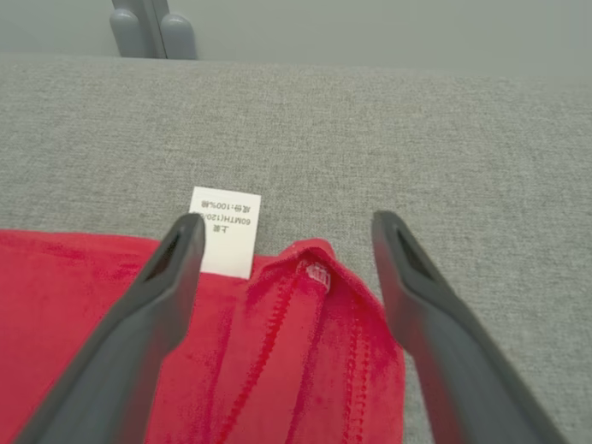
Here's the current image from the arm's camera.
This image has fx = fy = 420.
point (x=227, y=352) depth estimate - 0.136 m.
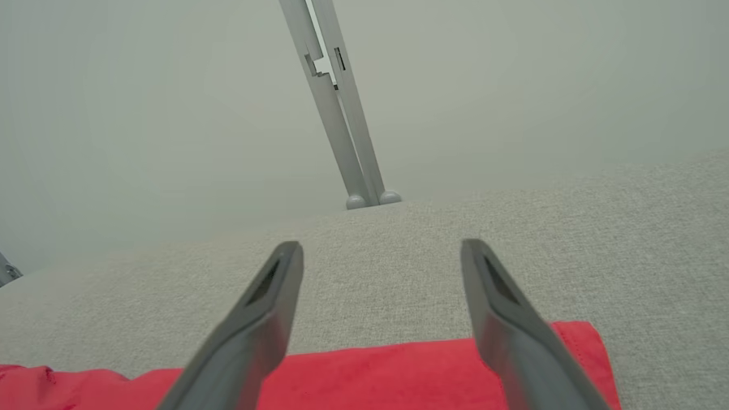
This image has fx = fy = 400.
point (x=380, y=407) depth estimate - 0.206 m.
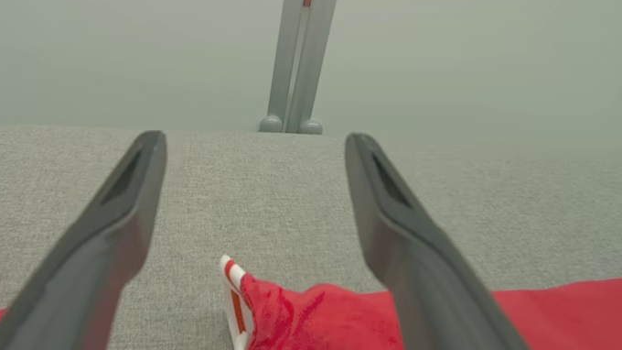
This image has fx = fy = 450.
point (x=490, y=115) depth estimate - 0.890 m.
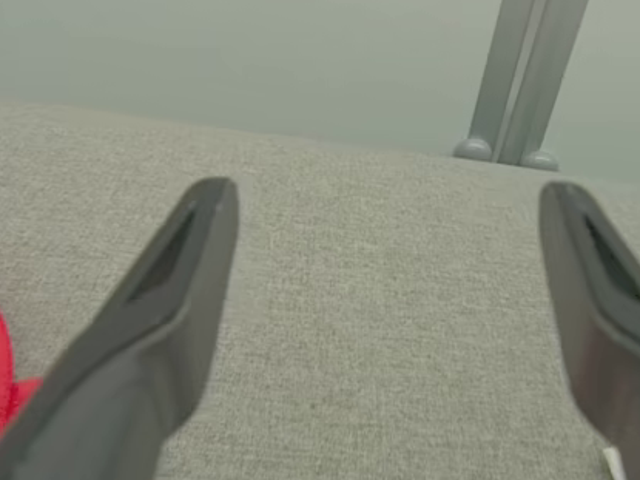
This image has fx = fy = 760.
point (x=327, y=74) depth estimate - 0.753 m.
